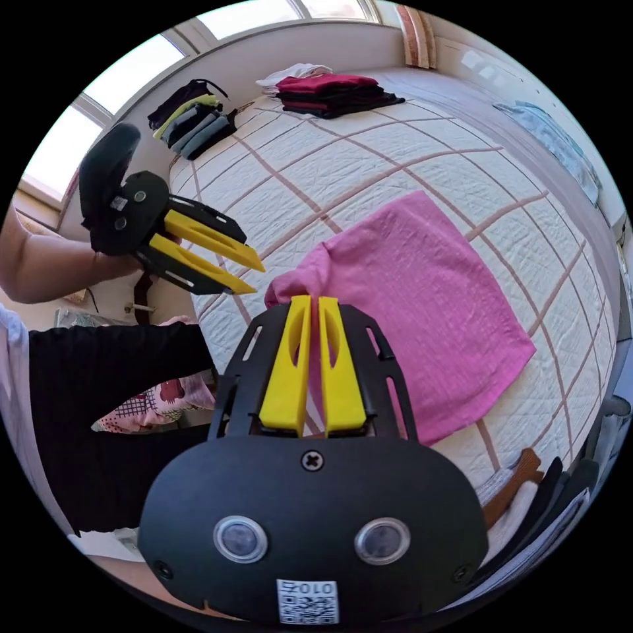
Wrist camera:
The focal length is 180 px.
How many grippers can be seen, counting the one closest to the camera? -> Two grippers
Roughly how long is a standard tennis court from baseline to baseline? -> About 23.8 metres (78 feet)
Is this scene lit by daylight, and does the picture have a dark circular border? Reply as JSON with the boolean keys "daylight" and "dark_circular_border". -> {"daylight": true, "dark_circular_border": true}
I want to know how far the spot at pixel x=295, y=171 is from the camera. Say it as you would aloud. -> twelve inches
How much distance separates the camera from the garment at x=421, y=283? Say it as you would aloud. -> eight inches
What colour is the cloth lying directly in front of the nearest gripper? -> The cloth is pink.
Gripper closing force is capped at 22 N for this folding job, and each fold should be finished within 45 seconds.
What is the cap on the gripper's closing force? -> The gripper's closing force is capped at 22 N.
Any idea how far the garment at x=421, y=283 is from the spot at pixel x=173, y=302? Say it as you would aloud. -> sixty-three inches
